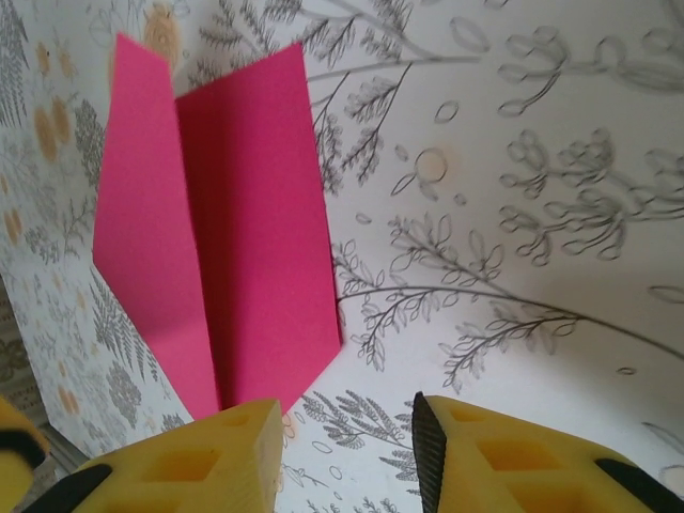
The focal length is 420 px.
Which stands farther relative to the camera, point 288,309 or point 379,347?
point 288,309

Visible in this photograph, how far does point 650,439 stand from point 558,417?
19mm

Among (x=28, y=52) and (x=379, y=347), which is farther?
(x=28, y=52)

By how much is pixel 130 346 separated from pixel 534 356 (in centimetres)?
27.6

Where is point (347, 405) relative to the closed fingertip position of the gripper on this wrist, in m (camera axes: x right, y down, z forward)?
(0.000, 0.019, 0.060)

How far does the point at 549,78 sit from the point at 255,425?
0.297ft

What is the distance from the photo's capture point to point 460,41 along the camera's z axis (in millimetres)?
96

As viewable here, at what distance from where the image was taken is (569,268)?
0.093 m

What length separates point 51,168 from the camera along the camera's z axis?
0.311 meters

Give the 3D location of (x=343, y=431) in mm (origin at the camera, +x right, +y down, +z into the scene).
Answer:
(-1, 67, 159)

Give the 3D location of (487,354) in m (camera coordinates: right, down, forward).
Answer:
(0.038, 0.026, 0.111)

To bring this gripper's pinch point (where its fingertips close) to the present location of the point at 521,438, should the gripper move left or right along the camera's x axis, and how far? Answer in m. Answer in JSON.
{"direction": "right", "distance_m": 0.029}

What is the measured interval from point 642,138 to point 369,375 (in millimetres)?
102

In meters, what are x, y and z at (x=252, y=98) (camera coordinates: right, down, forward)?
(-0.032, -0.055, 0.146)

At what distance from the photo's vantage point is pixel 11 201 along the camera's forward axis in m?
0.420

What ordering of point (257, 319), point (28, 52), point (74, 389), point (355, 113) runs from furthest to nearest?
1. point (74, 389)
2. point (28, 52)
3. point (257, 319)
4. point (355, 113)

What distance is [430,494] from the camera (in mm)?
81

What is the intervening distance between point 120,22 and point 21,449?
18.3cm

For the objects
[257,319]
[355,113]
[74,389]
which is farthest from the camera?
[74,389]

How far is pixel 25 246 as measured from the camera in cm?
42.6

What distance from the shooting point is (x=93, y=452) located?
17.89 inches

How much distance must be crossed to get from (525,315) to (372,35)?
83 mm

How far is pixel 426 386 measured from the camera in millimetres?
127

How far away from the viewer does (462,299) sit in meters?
0.112

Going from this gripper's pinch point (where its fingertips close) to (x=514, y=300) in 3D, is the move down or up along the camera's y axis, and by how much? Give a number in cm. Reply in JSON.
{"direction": "up", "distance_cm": 2.5}

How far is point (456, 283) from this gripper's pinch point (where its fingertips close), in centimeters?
4.5

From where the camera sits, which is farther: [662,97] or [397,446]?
[397,446]
